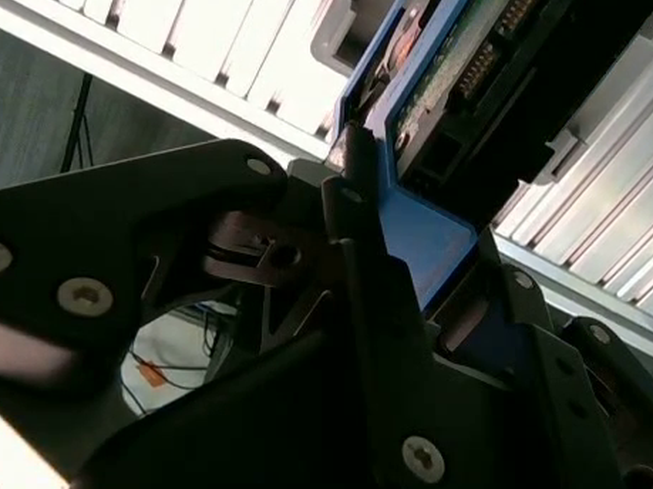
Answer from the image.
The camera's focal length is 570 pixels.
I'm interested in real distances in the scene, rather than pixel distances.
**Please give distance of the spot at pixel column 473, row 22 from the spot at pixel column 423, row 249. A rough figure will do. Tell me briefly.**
Approximately 6 cm.

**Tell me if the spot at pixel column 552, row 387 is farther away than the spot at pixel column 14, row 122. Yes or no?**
no

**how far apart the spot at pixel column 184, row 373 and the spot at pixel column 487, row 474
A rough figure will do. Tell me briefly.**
Best guess: 150 cm.

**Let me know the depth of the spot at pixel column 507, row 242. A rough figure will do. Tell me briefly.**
Its depth is about 46 cm.

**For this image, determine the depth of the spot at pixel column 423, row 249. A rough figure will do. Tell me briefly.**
Its depth is about 14 cm.

